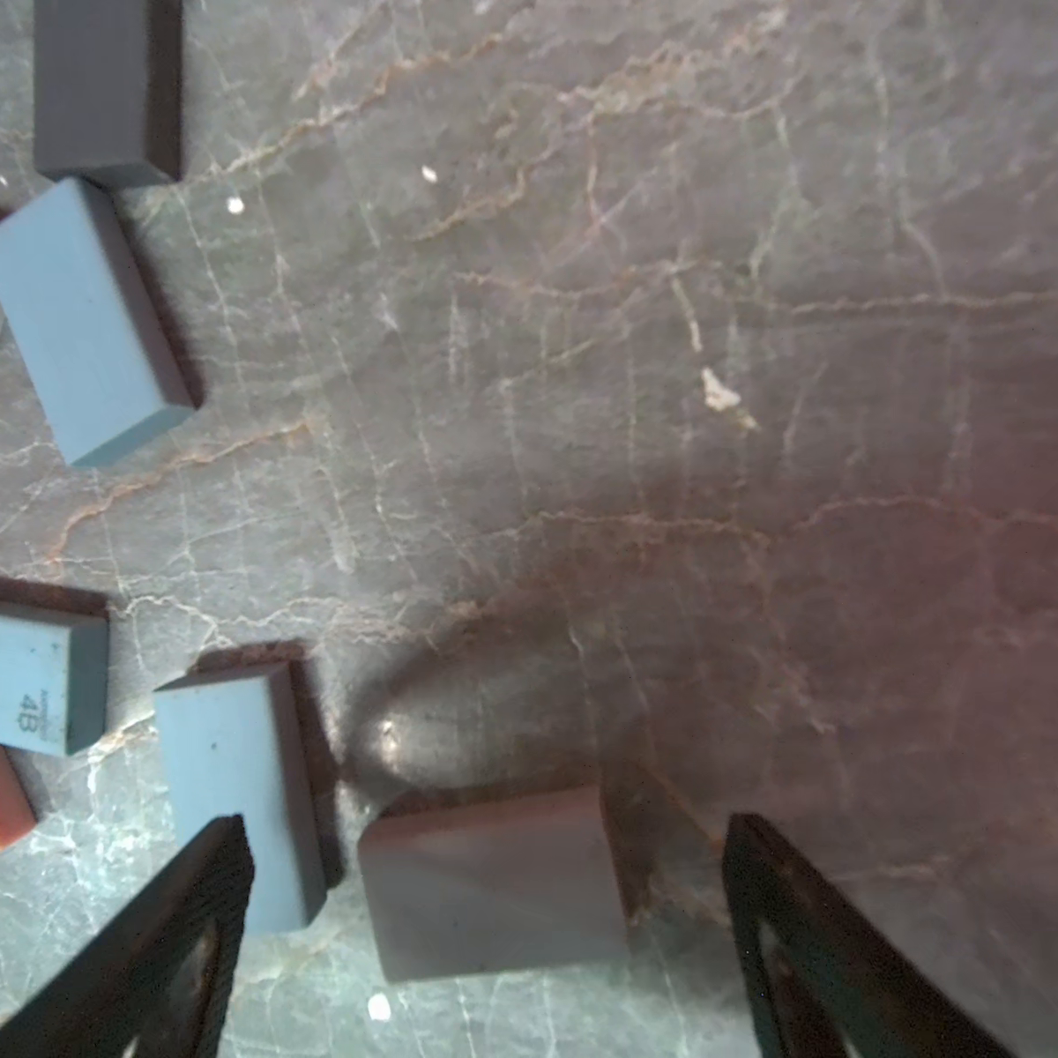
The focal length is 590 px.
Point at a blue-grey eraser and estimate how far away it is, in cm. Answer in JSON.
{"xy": [57, 255], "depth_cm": 11.1}
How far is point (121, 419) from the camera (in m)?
0.110
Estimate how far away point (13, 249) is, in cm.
11.3
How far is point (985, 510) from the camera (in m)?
0.093
